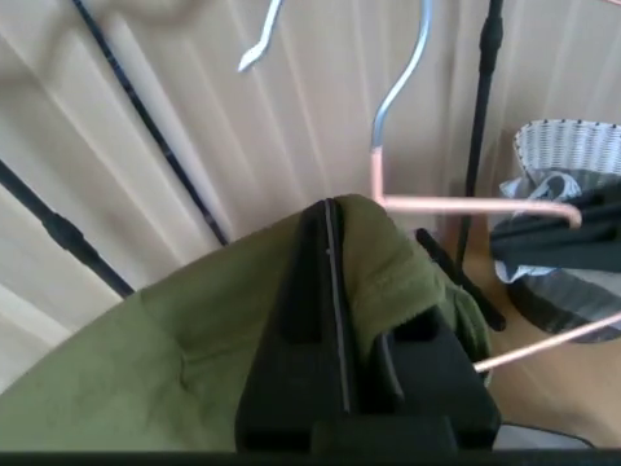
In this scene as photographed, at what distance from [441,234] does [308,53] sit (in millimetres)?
840

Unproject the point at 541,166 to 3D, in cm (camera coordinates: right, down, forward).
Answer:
(63.2, -18.3, 114.6)

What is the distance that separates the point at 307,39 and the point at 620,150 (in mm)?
810

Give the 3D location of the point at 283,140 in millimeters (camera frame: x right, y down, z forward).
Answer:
(-53, -191, 867)

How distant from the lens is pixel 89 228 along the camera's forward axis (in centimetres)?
81.1

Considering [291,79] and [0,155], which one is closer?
[0,155]

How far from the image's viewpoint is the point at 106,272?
67.3cm

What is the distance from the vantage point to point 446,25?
878mm

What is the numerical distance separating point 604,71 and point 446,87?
0.535m

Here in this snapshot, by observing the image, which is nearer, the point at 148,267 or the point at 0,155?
the point at 0,155

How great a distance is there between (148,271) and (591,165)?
114.6 cm

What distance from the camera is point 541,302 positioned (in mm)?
1094

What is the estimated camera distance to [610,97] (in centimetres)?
124.2

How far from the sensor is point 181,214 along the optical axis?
0.865 m

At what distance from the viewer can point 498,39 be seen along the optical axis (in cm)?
71.0

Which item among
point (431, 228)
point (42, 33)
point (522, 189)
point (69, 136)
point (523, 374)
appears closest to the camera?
point (42, 33)

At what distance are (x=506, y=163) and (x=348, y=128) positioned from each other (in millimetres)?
607

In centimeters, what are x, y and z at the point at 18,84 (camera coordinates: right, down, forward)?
(-44.2, -22.5, 63.5)

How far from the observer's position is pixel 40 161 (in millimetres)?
692

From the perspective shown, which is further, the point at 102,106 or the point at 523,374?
the point at 523,374

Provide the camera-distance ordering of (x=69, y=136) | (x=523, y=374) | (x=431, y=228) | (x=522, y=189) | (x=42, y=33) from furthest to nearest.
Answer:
1. (x=431, y=228)
2. (x=523, y=374)
3. (x=522, y=189)
4. (x=69, y=136)
5. (x=42, y=33)

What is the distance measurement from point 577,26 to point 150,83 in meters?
1.007

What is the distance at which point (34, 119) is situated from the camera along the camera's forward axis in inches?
26.34
